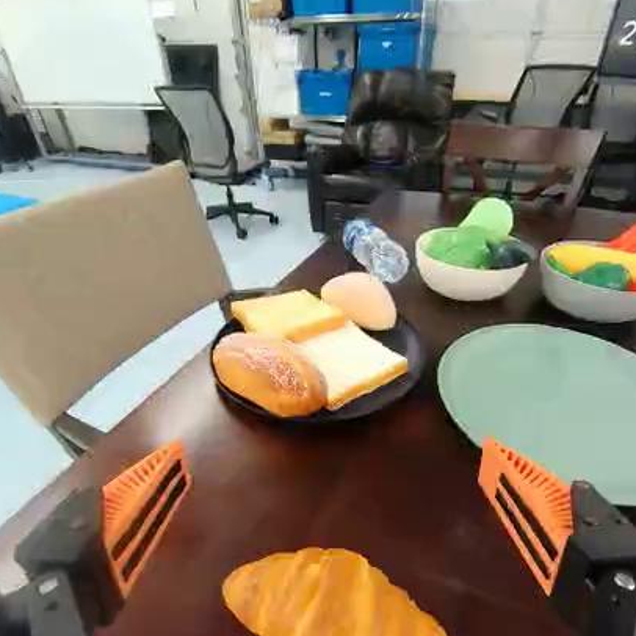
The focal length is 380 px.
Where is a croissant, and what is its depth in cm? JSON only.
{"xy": [317, 603], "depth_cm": 21.4}
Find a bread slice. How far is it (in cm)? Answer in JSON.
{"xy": [356, 364], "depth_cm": 42.1}
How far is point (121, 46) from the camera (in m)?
2.94
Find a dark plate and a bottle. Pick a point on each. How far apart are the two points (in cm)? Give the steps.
Dark plate: at (401, 337), depth ≈ 48.4 cm
Bottle: at (376, 251), depth ≈ 60.7 cm
Gap across the image ≈ 15.2 cm
Depth gap = 60.7 − 48.4 = 12.3 cm
Total distance = √(gap across the image² + depth gap²) = √(15.2² + 12.3²) = 19.6 cm
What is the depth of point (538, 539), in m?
0.13
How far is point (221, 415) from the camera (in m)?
0.39
